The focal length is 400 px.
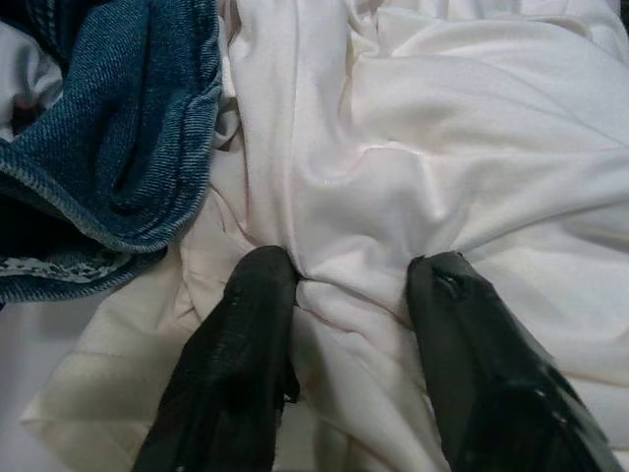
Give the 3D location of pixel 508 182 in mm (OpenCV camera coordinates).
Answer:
(48, -14, 97)

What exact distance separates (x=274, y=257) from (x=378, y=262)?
26 millimetres

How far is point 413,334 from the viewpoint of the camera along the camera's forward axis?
0.311ft

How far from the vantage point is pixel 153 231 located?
94 millimetres

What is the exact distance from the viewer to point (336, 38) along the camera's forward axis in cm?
10.7

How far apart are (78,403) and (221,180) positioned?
6.3cm

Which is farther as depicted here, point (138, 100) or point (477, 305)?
point (138, 100)

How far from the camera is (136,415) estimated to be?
90mm

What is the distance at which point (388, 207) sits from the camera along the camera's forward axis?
9.6 cm

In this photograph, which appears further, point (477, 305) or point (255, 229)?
point (255, 229)

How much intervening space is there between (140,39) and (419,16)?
0.081 metres

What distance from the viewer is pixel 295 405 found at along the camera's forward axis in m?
0.092

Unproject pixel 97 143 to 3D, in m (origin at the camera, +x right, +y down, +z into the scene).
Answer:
(-0.052, -0.023, 0.094)

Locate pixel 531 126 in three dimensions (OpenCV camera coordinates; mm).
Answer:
(55, -29, 99)

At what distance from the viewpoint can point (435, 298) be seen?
8.4cm

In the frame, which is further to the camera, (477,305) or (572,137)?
(572,137)

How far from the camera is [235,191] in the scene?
10.8 centimetres

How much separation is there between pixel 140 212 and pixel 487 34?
0.113 meters

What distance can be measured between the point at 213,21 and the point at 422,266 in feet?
0.281

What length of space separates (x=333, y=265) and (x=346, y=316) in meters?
0.012

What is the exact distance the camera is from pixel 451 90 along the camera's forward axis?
10.3 centimetres
